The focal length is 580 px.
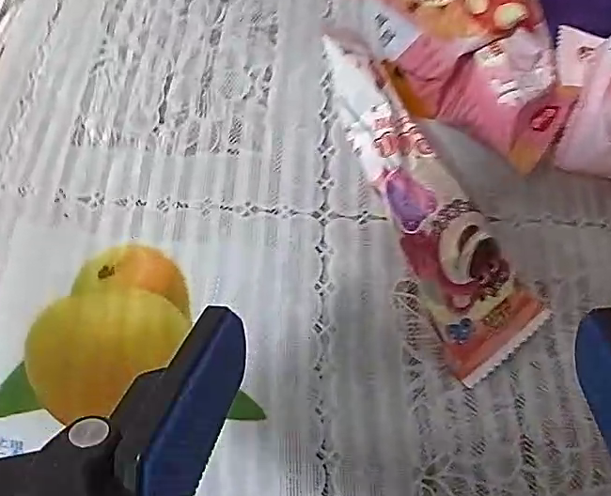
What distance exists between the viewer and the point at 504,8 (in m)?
0.17

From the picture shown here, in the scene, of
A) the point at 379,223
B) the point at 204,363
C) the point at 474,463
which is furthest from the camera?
the point at 379,223

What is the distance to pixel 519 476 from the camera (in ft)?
0.53

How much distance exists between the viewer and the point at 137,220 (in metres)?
0.19

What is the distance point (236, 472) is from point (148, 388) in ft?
0.27

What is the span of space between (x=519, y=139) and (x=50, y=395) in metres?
0.17

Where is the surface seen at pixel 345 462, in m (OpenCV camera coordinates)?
(0.010, 0.065, 0.165)

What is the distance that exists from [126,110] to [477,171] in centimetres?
13.7

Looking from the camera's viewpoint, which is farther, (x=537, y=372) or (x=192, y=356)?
(x=537, y=372)

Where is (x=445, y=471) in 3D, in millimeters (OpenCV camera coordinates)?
(40, 69, 164)

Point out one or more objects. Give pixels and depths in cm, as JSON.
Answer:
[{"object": "long pink wrapper", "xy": [449, 257], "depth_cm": 16.9}, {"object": "bed", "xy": [195, 98], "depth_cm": 21.4}]

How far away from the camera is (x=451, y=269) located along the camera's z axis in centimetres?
16.9

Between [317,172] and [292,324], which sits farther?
[317,172]

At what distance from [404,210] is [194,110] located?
3.63 inches

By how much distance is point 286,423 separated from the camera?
0.17 m

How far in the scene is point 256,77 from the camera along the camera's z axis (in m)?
0.22

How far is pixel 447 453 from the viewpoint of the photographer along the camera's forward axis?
0.17 meters

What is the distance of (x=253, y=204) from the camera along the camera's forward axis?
7.81 inches
